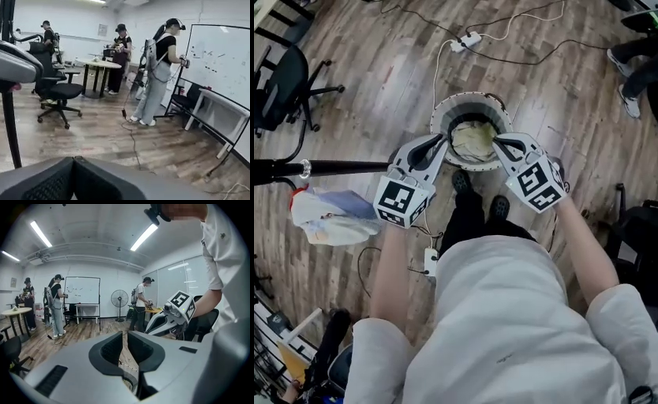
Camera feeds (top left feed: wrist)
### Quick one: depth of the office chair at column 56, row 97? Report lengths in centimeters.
133

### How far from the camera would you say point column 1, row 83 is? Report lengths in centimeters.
12

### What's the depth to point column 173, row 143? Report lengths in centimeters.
186

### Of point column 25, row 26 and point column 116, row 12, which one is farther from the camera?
point column 116, row 12

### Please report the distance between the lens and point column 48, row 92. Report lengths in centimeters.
130

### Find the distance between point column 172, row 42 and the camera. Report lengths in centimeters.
160

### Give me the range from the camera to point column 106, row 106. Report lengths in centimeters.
244

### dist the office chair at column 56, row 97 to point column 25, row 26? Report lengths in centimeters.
495

